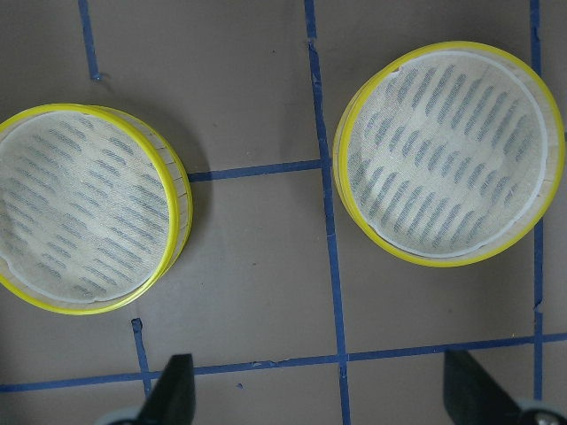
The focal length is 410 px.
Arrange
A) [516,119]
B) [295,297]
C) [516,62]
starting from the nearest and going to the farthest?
1. [516,62]
2. [516,119]
3. [295,297]

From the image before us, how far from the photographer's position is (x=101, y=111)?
1.326 ft

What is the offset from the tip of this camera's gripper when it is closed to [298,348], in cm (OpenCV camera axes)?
(0.4, 10.8, 34.1)

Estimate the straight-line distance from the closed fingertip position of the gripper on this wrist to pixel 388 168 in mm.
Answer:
313

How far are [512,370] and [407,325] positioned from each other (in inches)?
5.66

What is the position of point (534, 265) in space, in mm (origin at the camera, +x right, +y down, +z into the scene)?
(290, 61, 479)

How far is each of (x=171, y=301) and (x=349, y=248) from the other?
0.727 ft

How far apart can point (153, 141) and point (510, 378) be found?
502mm

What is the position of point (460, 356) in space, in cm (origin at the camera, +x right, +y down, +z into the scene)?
(5.8, 4.8, 13.6)

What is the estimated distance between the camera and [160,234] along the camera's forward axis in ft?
1.482

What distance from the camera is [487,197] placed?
44.1cm

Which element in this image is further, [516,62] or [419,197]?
[419,197]

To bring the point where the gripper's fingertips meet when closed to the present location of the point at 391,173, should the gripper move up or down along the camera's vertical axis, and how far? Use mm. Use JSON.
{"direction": "up", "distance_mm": 100}

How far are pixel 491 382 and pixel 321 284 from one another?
369 millimetres

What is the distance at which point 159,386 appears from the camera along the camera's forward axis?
0.400 feet

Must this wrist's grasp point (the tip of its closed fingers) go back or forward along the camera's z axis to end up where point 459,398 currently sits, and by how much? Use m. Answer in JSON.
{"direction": "back", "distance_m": 0.027}

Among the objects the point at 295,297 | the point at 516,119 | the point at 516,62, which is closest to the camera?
the point at 516,62

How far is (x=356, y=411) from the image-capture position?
0.513 m

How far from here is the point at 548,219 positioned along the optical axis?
1.542 ft

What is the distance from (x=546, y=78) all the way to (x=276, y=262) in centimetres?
36.0

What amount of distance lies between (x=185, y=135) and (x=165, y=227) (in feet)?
0.342

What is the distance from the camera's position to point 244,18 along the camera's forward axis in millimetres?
441

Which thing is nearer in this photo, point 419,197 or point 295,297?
point 419,197

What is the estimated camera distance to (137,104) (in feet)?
1.500

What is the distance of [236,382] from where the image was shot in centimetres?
51.0

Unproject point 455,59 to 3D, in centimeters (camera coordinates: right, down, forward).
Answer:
(17.2, -15.5, 41.6)

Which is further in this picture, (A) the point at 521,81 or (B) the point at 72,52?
(B) the point at 72,52
